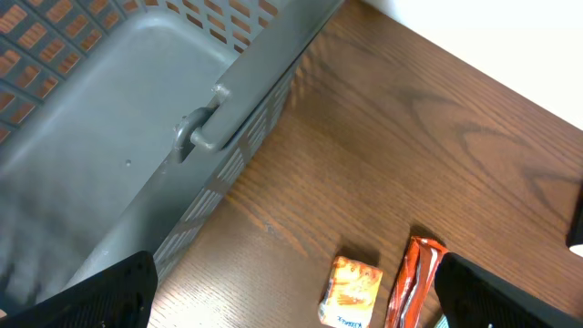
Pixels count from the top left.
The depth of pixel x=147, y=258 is 9.7 centimeters.
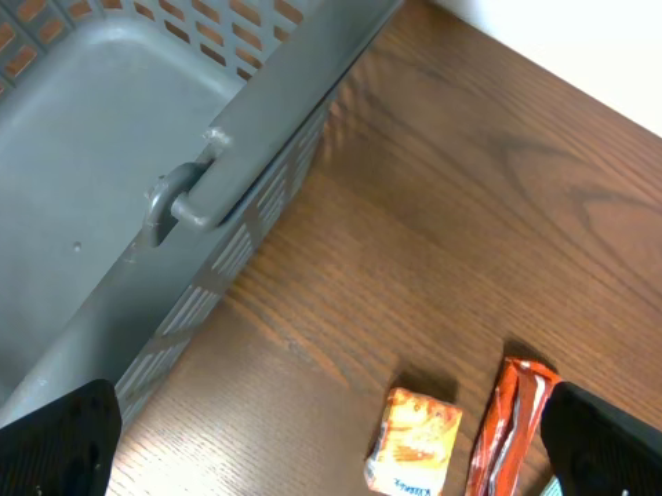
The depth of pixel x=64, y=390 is 13.1 centimeters.
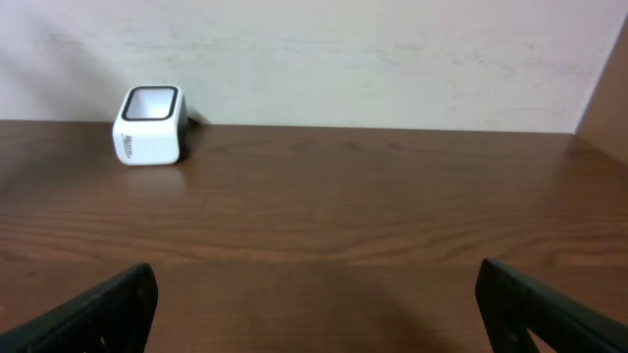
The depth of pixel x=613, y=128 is 54.7 centimeters.
